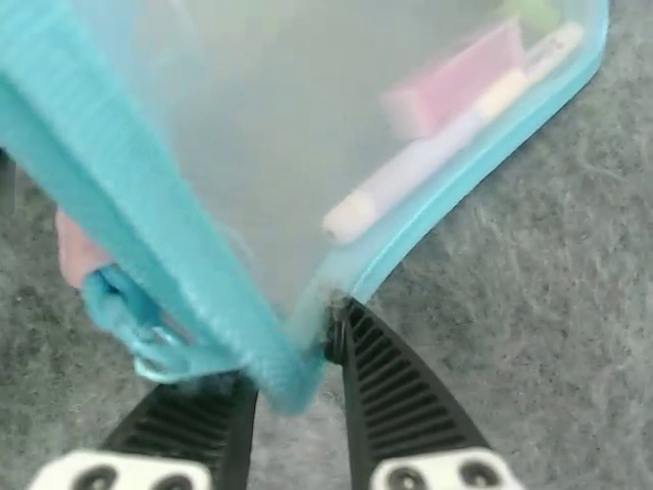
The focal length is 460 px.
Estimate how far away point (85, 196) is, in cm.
7.2
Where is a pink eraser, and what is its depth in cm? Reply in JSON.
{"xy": [427, 101], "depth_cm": 16.9}
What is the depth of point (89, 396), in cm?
17.5
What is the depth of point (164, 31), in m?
0.156
